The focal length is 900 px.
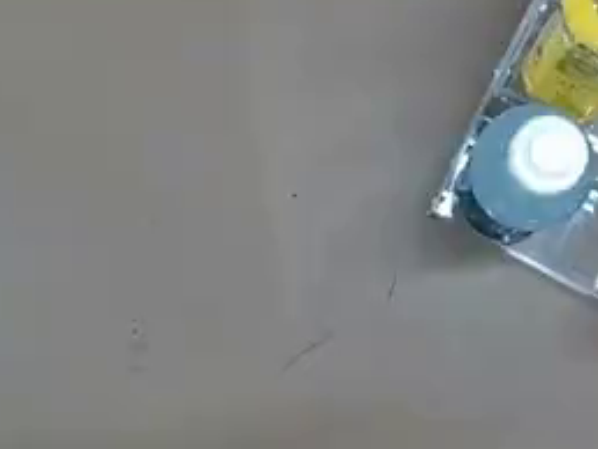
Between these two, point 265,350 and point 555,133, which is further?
point 265,350

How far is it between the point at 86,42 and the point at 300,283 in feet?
0.774

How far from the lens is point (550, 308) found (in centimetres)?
65.8

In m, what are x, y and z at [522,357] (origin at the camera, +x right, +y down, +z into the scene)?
(0.169, 0.100, 0.658)

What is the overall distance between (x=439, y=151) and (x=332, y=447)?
237mm

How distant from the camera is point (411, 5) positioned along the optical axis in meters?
0.684

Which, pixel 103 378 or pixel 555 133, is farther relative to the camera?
pixel 103 378

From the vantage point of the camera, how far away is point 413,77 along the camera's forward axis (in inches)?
26.81

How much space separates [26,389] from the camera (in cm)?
69.9

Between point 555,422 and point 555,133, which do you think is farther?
point 555,422

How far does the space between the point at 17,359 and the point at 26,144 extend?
6.28 inches

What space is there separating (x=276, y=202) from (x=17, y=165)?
0.192m

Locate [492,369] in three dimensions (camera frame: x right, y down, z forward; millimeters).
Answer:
(146, 109, 660)

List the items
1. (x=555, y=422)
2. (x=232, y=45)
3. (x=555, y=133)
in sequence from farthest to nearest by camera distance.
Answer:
(x=232, y=45) → (x=555, y=422) → (x=555, y=133)

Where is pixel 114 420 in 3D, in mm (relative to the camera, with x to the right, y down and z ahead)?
(-136, 148, 690)

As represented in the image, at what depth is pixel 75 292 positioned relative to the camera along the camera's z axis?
2.295 ft

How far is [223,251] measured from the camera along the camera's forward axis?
2.260 ft

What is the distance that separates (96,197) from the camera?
70.2 cm

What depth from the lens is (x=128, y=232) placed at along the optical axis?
0.698 m

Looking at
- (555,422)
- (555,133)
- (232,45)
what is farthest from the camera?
(232,45)

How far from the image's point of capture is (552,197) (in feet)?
1.497

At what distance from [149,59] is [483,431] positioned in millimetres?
373

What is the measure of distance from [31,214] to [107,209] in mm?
56
